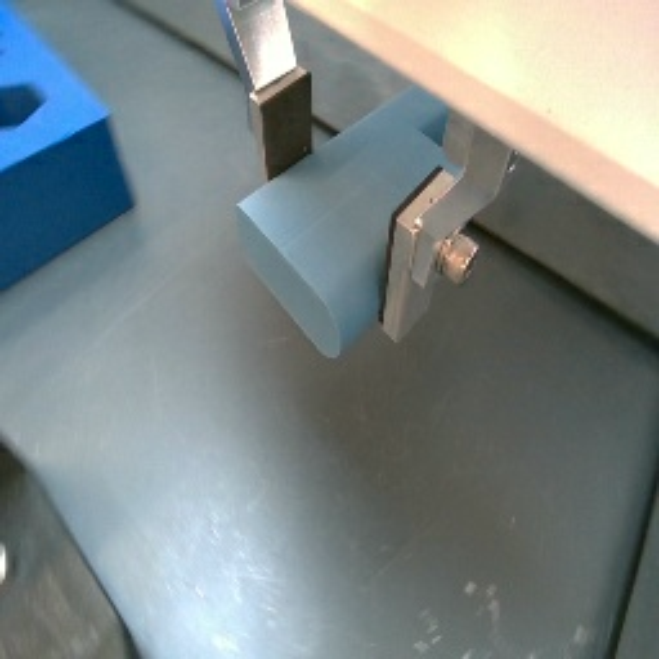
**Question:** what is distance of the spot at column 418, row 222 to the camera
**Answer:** 106 millimetres

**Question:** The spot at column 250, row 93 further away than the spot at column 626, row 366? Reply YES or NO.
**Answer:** NO

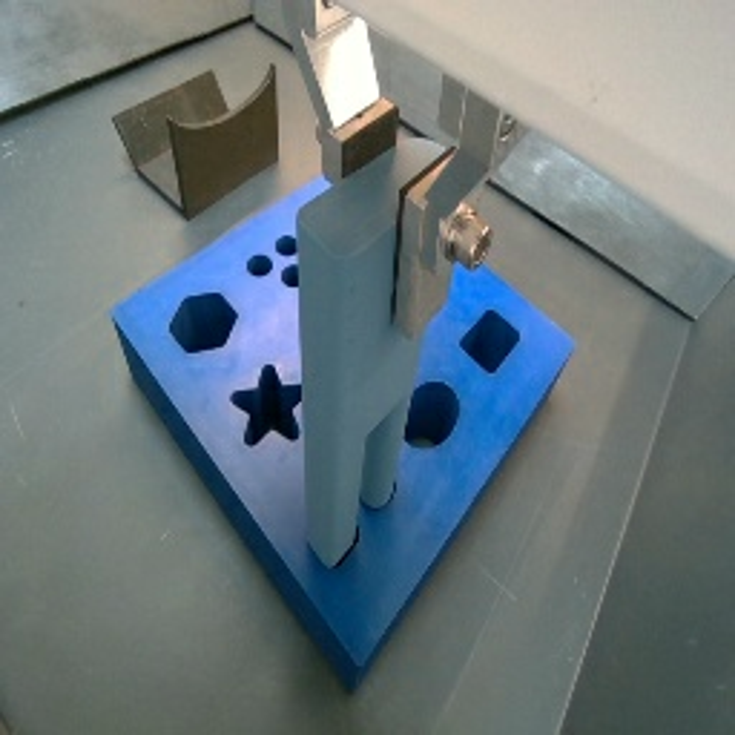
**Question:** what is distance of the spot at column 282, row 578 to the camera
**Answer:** 244 millimetres

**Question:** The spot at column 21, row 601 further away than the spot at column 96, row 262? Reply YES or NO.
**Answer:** NO

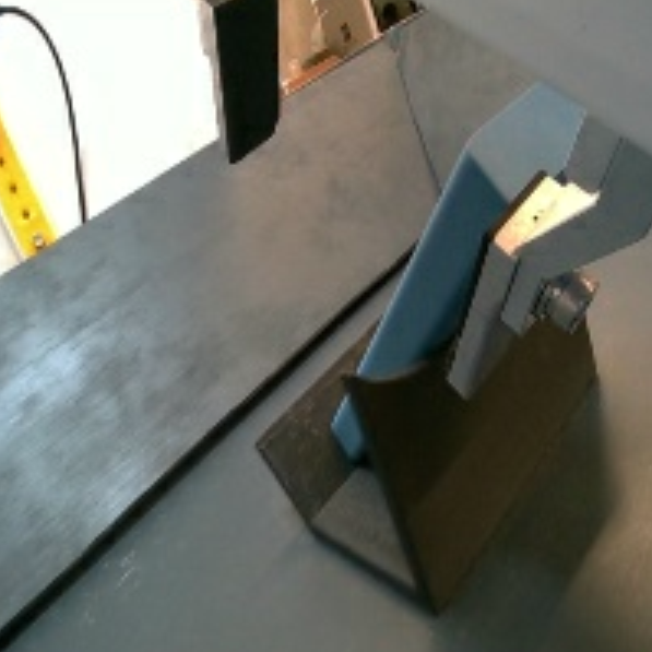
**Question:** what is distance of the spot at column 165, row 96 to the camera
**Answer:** 576 millimetres

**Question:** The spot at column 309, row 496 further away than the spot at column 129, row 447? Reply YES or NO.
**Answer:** NO

